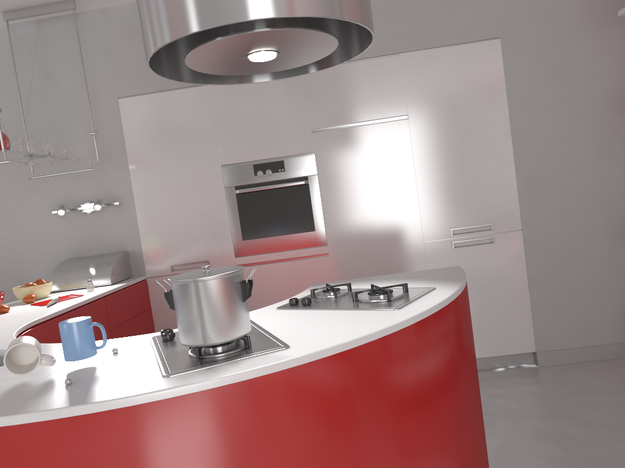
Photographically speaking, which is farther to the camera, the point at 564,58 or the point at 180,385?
the point at 564,58

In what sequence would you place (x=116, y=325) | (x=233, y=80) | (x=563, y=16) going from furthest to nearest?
(x=563, y=16), (x=116, y=325), (x=233, y=80)

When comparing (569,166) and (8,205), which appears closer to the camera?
(569,166)

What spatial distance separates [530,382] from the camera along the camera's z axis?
3.14 metres

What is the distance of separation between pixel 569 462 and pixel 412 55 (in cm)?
234

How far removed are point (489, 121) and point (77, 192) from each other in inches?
104

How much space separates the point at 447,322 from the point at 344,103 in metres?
2.05

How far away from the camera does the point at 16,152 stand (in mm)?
2473

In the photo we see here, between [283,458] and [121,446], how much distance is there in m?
0.35

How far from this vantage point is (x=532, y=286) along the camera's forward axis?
335 centimetres

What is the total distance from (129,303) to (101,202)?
29.1 inches

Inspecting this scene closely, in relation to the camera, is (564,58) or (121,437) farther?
(564,58)

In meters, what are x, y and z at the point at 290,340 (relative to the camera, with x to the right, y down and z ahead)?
(-0.06, 0.27, 1.38)

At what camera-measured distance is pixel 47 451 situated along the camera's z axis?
109 centimetres

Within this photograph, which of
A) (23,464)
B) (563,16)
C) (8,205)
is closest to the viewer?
(23,464)

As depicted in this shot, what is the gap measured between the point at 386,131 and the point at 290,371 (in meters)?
2.38

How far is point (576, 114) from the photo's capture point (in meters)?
3.25

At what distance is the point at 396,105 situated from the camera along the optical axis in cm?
333

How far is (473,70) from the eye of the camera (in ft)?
10.8

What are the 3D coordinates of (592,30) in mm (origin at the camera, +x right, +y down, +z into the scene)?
(1662, -1206, 3208)

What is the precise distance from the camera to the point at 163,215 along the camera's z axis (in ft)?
11.4

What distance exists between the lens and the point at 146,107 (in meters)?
3.44

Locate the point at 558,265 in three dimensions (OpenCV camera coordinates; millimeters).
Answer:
(1510, 197, 3326)
